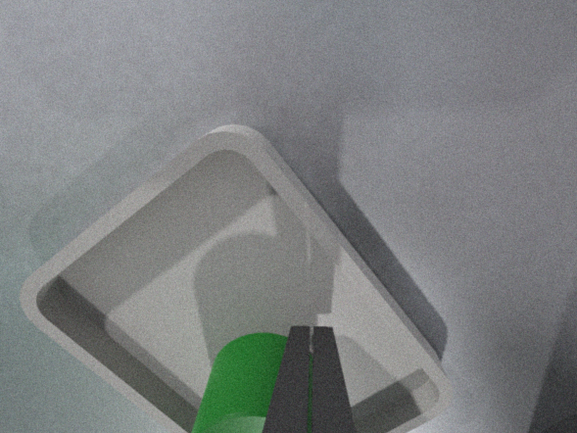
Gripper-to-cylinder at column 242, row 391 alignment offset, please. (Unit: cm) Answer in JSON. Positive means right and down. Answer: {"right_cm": -1.9, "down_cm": 0.4}
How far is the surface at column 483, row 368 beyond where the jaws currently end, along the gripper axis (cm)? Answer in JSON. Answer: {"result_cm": 1.1}
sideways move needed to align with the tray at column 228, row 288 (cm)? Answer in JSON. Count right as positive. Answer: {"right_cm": -2.8}
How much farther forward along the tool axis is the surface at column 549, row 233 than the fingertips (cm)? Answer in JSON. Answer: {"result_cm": 0.9}
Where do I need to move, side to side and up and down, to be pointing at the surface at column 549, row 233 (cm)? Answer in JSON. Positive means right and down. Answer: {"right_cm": 7.8, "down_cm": -3.2}
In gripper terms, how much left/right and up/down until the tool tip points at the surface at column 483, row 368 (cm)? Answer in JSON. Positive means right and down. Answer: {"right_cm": 6.6, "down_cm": 2.5}
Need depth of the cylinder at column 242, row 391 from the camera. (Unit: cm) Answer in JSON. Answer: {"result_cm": 10.3}
